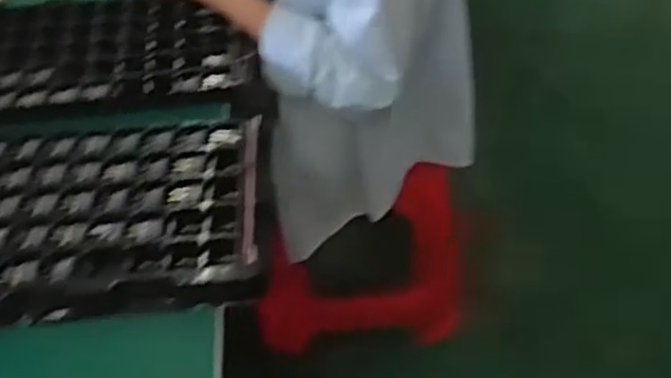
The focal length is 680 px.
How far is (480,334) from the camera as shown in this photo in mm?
1547

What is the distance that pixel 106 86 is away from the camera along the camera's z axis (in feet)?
2.517

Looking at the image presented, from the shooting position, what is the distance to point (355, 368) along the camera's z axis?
1.304 metres

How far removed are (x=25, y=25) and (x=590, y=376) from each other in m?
1.213

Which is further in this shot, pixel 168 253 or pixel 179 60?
pixel 179 60

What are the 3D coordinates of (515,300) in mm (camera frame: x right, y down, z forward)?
(408, 248, 1526)

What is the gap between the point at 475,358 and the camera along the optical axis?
60.77 inches

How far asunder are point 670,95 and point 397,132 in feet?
5.412

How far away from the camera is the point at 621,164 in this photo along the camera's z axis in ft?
7.179

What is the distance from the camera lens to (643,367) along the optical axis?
133.2 cm

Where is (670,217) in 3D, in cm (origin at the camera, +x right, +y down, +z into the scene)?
(101.7, 8.4, 200.1)

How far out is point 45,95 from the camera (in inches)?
29.72

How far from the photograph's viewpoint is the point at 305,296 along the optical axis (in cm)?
116.7

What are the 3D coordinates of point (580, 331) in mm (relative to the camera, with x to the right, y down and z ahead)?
(520, 300, 1429)

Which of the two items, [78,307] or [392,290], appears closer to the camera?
[78,307]

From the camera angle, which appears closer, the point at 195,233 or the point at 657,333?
the point at 195,233

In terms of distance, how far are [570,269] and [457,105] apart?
694mm

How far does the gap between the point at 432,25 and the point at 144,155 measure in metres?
0.379

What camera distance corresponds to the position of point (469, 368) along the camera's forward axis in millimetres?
1542

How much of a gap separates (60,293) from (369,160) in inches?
19.62

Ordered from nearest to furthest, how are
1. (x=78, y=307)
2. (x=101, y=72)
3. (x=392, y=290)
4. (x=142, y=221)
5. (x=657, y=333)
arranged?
1. (x=78, y=307)
2. (x=142, y=221)
3. (x=101, y=72)
4. (x=392, y=290)
5. (x=657, y=333)

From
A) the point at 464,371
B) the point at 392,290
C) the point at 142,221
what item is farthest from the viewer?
the point at 464,371

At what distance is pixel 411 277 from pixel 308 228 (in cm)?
26.3
